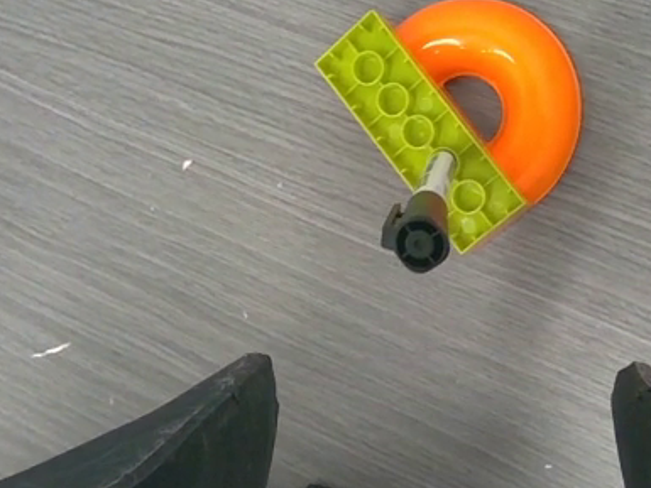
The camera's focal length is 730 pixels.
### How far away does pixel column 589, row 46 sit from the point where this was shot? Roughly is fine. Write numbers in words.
eleven inches

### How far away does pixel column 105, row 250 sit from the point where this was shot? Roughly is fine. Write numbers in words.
fifteen inches

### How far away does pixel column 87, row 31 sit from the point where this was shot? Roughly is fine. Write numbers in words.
fifteen inches

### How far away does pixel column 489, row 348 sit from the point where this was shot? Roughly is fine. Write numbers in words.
twelve inches

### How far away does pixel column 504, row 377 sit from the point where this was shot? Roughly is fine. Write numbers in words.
twelve inches

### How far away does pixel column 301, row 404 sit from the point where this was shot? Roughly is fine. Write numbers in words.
fourteen inches

